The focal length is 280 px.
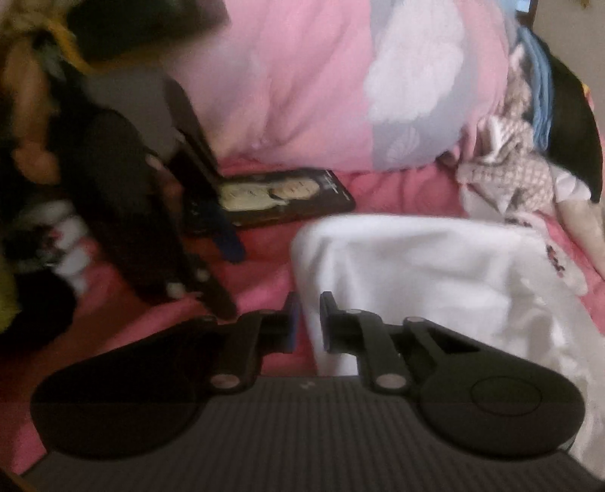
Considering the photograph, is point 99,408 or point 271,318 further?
point 271,318

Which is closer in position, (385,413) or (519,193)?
(385,413)

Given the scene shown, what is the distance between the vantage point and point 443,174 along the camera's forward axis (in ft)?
1.049

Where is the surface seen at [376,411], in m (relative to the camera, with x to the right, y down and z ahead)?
(0.013, 0.034, 0.046)

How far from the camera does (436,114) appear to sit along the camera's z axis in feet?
0.965

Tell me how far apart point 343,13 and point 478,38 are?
0.191m

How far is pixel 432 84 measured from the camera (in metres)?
0.269

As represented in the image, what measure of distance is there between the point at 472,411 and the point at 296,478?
1.40 inches

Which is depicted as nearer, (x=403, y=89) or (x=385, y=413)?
(x=385, y=413)

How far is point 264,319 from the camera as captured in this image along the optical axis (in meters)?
0.090

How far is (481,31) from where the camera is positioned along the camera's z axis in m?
0.247

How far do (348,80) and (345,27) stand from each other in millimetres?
59

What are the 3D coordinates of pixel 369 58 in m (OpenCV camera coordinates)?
(0.064, -0.180, 0.243)

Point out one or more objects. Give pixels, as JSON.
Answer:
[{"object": "phone", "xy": [287, 197]}]

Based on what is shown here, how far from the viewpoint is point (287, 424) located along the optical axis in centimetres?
4.3

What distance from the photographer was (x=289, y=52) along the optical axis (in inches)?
9.12

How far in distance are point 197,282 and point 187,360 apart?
0.070m

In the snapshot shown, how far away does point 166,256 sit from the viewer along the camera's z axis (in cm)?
10.8
